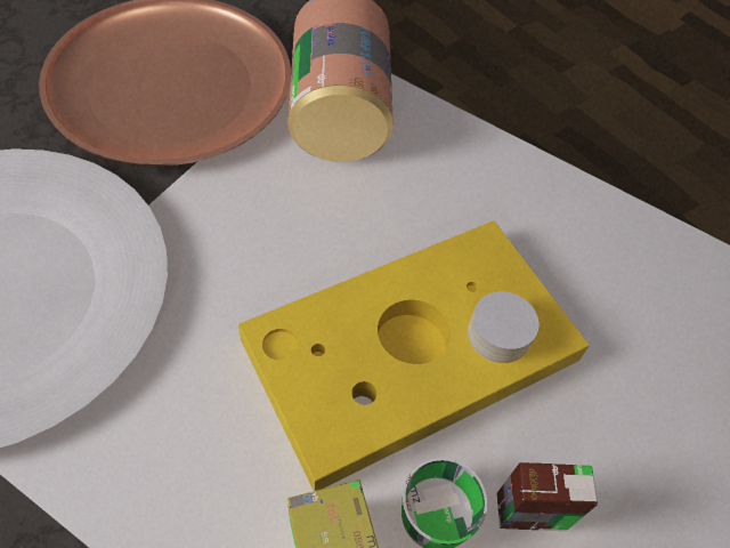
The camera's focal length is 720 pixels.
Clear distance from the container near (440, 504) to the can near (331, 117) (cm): 23.3
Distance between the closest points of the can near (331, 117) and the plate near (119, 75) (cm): 0.7
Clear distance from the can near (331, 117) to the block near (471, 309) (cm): 9.0
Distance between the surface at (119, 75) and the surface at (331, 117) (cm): 19.3
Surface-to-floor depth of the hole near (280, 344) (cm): 0.4
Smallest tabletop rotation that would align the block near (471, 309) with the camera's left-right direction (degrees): 28
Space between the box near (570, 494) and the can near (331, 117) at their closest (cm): 24.9
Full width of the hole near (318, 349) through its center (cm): 0.9
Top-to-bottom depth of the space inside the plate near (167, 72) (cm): 1.4
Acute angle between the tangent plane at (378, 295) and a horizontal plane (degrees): 0
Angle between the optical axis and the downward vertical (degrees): 34
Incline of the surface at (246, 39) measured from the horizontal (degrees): 21
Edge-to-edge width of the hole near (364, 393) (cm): 1.5
